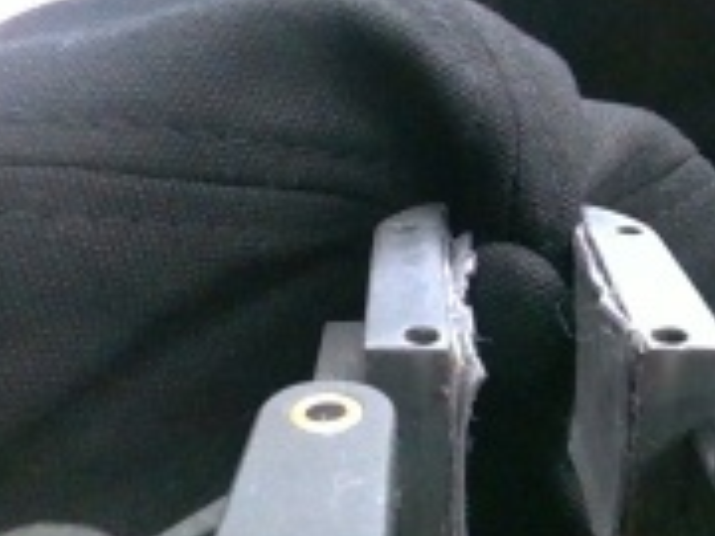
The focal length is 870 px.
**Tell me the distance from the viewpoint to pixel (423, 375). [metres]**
0.079

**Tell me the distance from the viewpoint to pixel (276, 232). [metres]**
0.103

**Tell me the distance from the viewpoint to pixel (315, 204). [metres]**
0.105

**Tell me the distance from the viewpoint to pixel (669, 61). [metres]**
1.329

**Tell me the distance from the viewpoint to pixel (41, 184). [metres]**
0.096

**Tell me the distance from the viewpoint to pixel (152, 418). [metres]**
0.101

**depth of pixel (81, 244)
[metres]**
0.095

